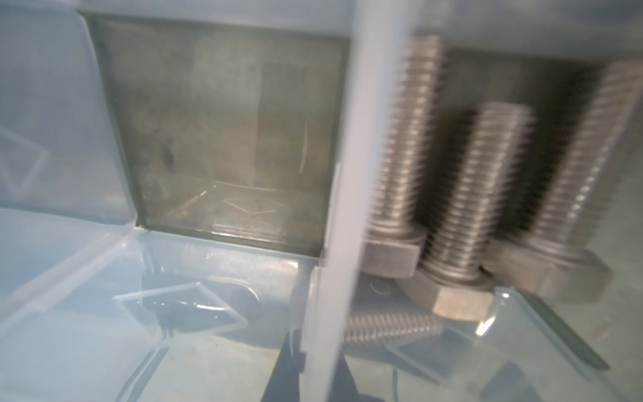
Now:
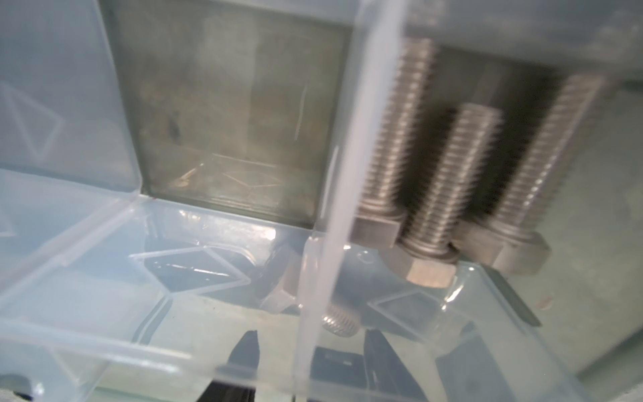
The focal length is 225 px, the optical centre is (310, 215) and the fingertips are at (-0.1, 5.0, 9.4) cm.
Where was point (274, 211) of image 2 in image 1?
[277, 239]
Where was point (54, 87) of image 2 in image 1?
[45, 121]
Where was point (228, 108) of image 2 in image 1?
[222, 130]
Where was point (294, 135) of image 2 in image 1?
[299, 157]
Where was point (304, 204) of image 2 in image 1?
[310, 230]
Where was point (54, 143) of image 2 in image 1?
[36, 178]
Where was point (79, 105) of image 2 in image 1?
[71, 137]
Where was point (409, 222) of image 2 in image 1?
[429, 243]
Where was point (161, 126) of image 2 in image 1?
[155, 154]
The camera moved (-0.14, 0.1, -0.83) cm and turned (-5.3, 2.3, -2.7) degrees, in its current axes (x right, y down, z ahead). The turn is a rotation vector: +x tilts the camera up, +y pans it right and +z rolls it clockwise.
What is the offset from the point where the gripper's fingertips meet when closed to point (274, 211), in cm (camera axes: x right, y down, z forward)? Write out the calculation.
Match in image 1: (277, 239)
Lens distortion: small
With the camera's turn undone = (277, 239) rotated by (5.3, -2.3, 2.7) degrees = (267, 216)
Parallax in x = 267 - 274 = -7 px, too small to triangulate
Depth ≈ 9.4 cm
Right of the camera = (x - centre x) × depth / focal length = (274 - 310) × 9.4 / 225 = -1.5 cm
Down from the camera = (y - centre y) × depth / focal length = (211 - 215) × 9.4 / 225 = -0.2 cm
Offset = (right, down, depth) - fingertips = (-1.5, -0.2, 9.4) - (-0.1, 5.0, 9.4) = (-1.4, -5.2, 0.0) cm
If I closed now, would that point be between the fingertips? no
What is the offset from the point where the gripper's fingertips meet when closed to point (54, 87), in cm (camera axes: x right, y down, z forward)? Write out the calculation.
Match in image 1: (45, 121)
Lens distortion: small
With the camera's turn undone = (45, 121) rotated by (5.3, -2.3, 2.7) degrees = (14, 76)
Parallax in x = 14 - 54 = -40 px
Pixels from centre = 14 - 310 = -296 px
Depth = (focal length × move right - pixels from centre × move ahead) / parallax = (225 × (-0.14) - (-296) × (-0.83)) / (-40) = (-31.5 - 245.68) / (-40) = -277.18 / (-40) = 6.9 cm
Right of the camera ≈ -7.8 cm
Down from the camera ≈ -3.8 cm
Offset = (right, down, depth) - fingertips = (-7.8, -3.8, 6.9) - (-0.1, 5.0, 9.4) = (-7.7, -8.8, -2.5) cm
If I closed now, would that point be between the fingertips? no
